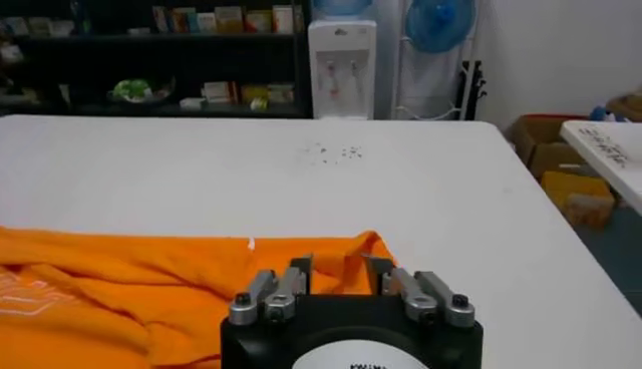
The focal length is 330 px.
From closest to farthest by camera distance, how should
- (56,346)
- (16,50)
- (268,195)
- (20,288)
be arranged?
(56,346)
(20,288)
(268,195)
(16,50)

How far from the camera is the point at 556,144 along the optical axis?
1.62 metres

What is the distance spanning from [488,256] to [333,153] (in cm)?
31.4

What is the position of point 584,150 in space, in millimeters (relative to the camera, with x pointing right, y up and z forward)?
(395, 53, 496)

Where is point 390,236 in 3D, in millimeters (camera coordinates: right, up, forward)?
(81, -62, 407)

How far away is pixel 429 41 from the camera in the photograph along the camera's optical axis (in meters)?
1.37

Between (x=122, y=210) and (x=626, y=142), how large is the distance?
766 millimetres

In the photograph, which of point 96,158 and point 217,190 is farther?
point 96,158

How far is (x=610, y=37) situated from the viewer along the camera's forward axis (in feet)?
5.39

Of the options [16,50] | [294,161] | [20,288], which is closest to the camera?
[20,288]

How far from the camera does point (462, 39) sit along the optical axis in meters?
1.36

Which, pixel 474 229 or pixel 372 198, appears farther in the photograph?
pixel 372 198

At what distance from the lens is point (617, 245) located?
1501 mm

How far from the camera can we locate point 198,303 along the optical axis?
330mm

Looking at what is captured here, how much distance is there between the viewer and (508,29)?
1672 mm

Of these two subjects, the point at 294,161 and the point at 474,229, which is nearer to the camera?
the point at 474,229

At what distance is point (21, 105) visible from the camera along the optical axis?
6.632 feet

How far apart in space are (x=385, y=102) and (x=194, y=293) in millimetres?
1773

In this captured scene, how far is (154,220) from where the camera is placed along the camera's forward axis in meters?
0.46

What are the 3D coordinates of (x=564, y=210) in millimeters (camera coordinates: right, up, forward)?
(1174, -119, 1598)

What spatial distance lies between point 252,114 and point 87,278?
4.914ft

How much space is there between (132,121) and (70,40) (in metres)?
1.39

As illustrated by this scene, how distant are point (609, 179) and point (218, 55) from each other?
6.312 ft
